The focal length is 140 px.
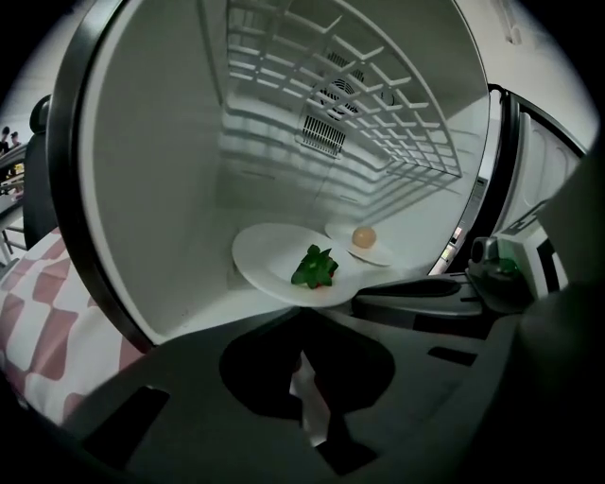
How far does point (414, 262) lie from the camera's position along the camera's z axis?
238 mm

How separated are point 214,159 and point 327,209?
23.4cm

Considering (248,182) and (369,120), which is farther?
(248,182)

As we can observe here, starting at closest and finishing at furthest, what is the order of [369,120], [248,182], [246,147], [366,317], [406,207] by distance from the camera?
[366,317] → [369,120] → [246,147] → [248,182] → [406,207]

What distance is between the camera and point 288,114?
0.600ft

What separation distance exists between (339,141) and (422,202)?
19.9 cm

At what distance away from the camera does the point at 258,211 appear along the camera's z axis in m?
0.250

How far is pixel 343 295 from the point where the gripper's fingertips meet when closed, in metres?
0.036

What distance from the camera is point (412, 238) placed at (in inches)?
9.56

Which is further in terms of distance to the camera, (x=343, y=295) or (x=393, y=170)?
(x=393, y=170)

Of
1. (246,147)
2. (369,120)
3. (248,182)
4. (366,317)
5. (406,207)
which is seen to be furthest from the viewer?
(406,207)

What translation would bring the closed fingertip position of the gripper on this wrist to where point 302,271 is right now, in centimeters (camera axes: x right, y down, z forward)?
(-0.8, -2.4, 2.1)

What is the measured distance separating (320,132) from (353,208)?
18.6 centimetres

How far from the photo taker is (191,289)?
0.284 ft

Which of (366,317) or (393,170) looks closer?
(366,317)

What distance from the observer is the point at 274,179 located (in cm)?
23.2

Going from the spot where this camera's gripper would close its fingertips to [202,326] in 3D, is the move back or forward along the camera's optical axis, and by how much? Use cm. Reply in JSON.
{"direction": "back", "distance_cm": 3.7}

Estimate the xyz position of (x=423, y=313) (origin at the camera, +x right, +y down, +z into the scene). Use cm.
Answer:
(7.2, 4.3, 6.4)

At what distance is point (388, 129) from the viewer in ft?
0.506

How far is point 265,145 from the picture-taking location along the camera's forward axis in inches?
7.71

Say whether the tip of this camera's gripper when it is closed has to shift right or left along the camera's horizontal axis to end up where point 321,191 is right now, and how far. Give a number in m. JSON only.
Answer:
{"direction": "right", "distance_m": 0.032}

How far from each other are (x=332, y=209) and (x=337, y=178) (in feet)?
0.227

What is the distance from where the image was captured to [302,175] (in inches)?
9.75

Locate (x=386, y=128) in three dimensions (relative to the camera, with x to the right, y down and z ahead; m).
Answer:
(0.119, -0.159, 0.153)

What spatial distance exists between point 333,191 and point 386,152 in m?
0.142

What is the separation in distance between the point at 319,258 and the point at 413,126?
195 mm

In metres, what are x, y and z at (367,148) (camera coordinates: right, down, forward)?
(0.141, -0.199, 0.263)
